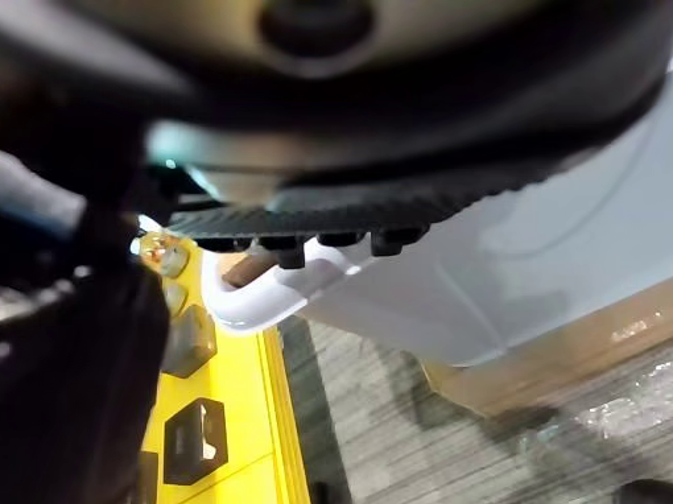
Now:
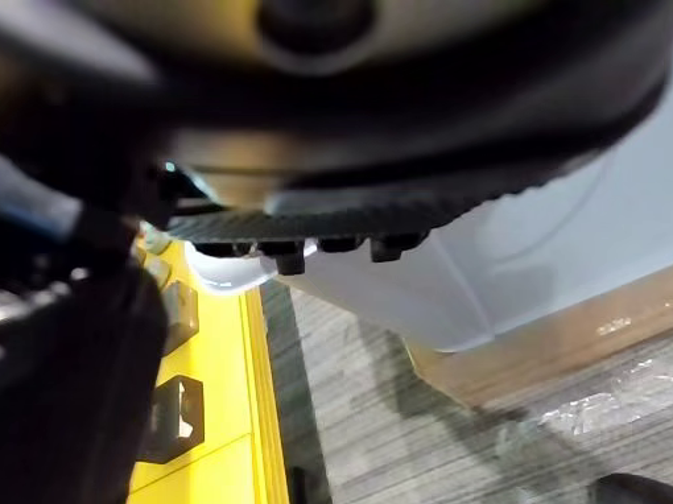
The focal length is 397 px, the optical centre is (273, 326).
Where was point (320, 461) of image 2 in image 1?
[342, 475]
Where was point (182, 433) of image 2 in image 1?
[206, 455]
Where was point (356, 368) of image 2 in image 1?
[373, 381]
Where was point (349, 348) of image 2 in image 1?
[364, 362]
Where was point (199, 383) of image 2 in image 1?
[220, 404]
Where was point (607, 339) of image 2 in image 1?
[622, 345]
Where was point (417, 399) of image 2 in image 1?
[435, 410]
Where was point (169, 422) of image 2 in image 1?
[193, 445]
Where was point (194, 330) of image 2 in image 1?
[212, 352]
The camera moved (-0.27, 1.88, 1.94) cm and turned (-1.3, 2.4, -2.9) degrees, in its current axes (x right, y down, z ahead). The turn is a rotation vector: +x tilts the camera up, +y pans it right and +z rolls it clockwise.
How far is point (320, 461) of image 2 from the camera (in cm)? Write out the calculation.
In image 1: (342, 475)
Lens distortion: small
Without the rotation = (342, 475) rotated by (1.3, -2.4, 2.9) degrees = (317, 467)
Shift in y = 467 - 461 = 6 px, too small to triangulate
Estimated depth ≈ 78.4 cm
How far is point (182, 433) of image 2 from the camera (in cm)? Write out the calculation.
In image 1: (206, 455)
Lens distortion: small
Without the rotation = (206, 455) rotated by (1.3, -2.4, 2.9) degrees = (183, 442)
Shift in y = 442 - 433 = 9 px, too small to triangulate
Estimated depth ≈ 64.3 cm
